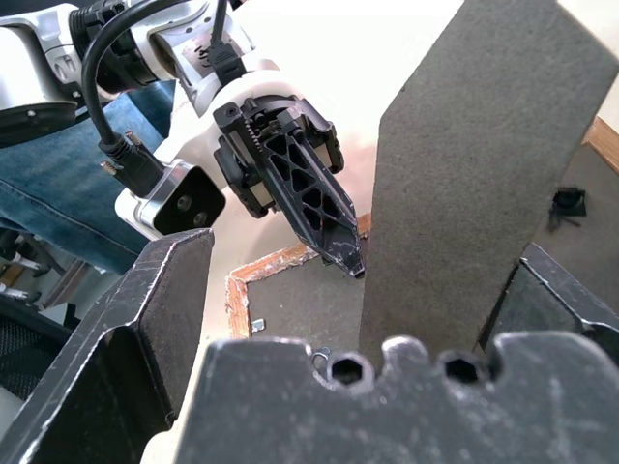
what is distance of the point at (130, 170) to the camera
(A) 0.122 metres (B) 0.085 metres (C) 0.060 metres (D) 0.175 metres

(D)

What distance separates the point at (144, 369) from the camera?
(A) 0.063 metres (B) 0.110 metres

(A)

Along the viewing direction, how far away is the point at (426, 165)?
(A) 0.008 metres (B) 0.017 metres (C) 0.074 metres (D) 0.036 metres

(C)

Is the distance from the camera to the point at (133, 140) greater than the distance to the point at (488, 76)?
(A) No (B) Yes

(B)

Please report the distance between the lens and the point at (534, 95).
(A) 0.034 metres (B) 0.064 metres

(B)

